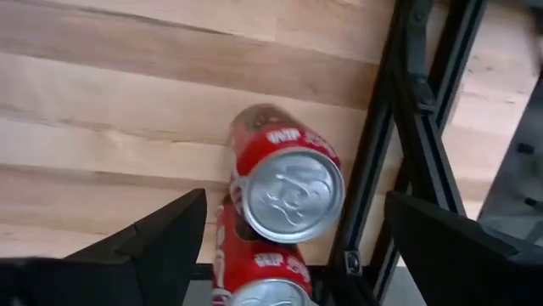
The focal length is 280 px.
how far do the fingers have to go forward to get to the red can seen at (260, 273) 3 centimetres along the approach axis.
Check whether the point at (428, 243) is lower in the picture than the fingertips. Yep.
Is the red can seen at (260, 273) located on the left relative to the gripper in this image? Yep.
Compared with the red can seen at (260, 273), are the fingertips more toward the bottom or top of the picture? The fingertips are nearer the top of the picture than the red can seen at (260, 273).
